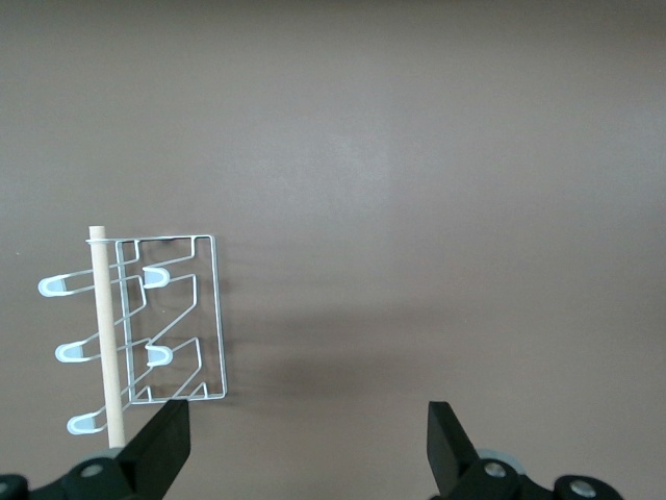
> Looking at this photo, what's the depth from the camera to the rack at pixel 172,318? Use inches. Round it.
22 inches
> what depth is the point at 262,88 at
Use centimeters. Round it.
54 centimeters
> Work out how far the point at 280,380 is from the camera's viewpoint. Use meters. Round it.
0.57 meters
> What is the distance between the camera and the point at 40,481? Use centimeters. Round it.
57 centimeters
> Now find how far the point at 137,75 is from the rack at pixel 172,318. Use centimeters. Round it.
33 centimeters
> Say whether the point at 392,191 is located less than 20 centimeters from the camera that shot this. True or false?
false
